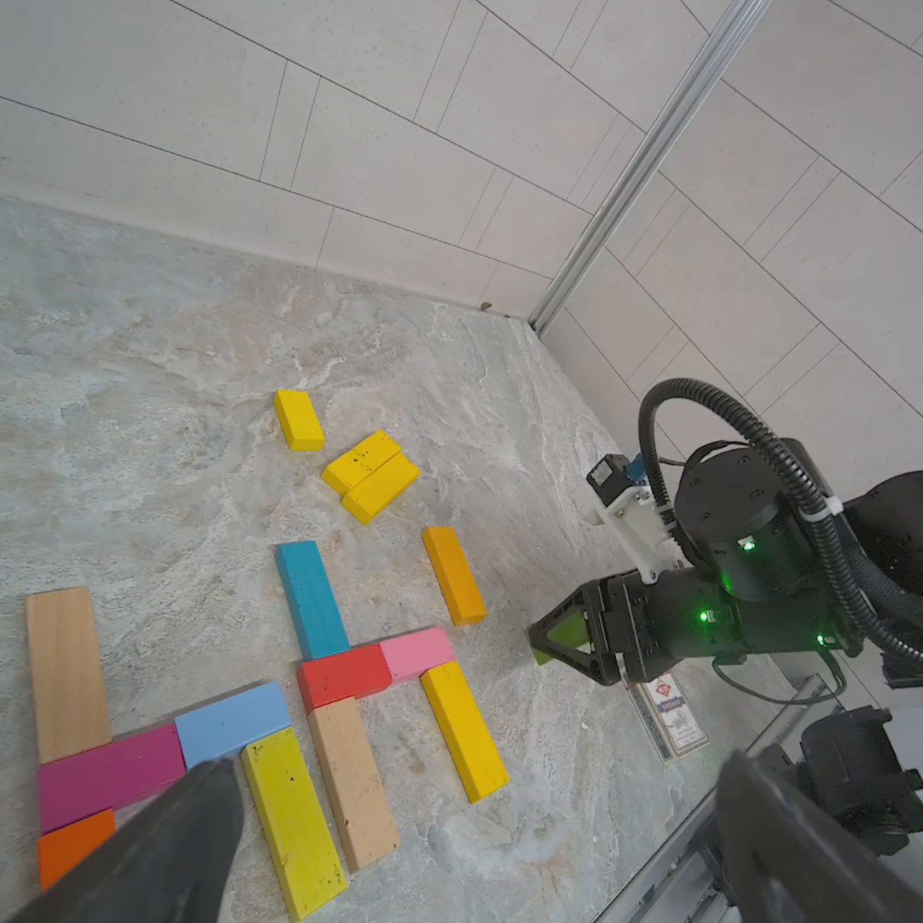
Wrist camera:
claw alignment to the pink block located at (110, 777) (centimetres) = 18.6 to the left / 15.1 down
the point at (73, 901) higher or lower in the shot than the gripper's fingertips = lower
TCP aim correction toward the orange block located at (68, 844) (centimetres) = 19.1 to the left / 15.8 down
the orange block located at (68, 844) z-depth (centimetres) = 23.8
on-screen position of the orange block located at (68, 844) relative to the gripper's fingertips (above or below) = below
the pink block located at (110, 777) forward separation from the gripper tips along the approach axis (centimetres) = 10.7
